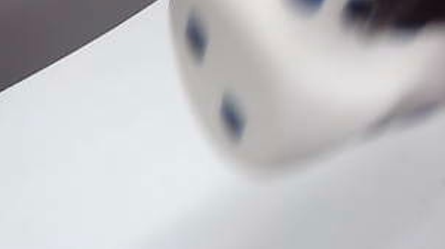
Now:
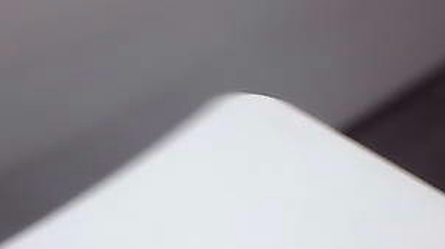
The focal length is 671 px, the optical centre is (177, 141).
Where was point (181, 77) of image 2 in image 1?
out of view
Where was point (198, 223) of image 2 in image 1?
[166, 107]
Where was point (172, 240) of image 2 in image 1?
[138, 126]
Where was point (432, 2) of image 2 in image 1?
out of view
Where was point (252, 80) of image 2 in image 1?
out of view
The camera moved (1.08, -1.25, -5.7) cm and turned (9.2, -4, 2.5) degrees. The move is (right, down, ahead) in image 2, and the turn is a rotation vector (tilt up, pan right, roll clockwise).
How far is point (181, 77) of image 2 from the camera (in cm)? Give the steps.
Match in image 1: out of view, so can't triangulate
Depth by eye ≈ 110.8 cm
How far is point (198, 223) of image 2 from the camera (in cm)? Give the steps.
Match in image 1: (166, 107)
Lens distortion: small
With the camera's turn undone = (166, 107) rotated by (-9.2, 4, -2.5) degrees = (214, 215)
Parallax in x = 214 - 198 = 16 px
Pixels from centre = 214 - 177 = 37 px
Depth = (focal length · move right - pixels from centre · move ahead) / parallax = (671 · 1.08 - 37 · (-5.7)) / 16 = (724.68 - (-210.9)) / 16 = 935.58 / 16 = 58.5 cm
